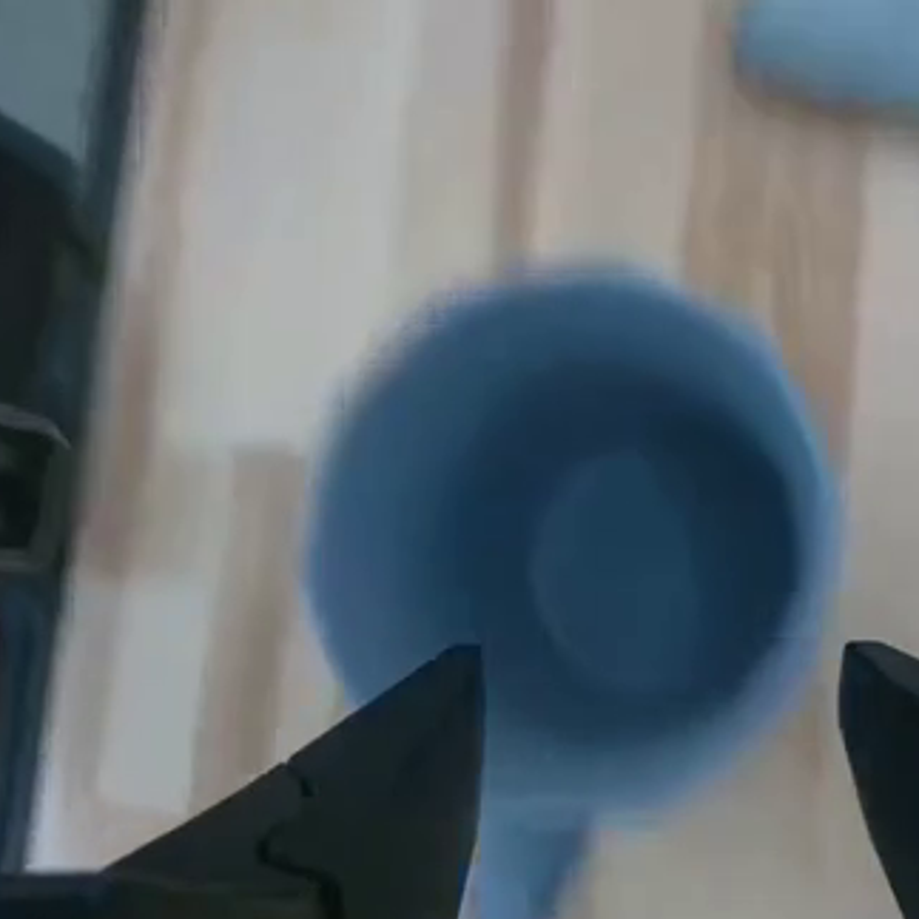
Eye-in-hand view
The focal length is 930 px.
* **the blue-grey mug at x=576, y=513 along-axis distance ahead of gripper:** 12.8 centimetres
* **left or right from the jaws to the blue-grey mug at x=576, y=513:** left
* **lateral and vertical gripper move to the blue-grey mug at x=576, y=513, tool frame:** left by 1.0 centimetres; down by 2.7 centimetres
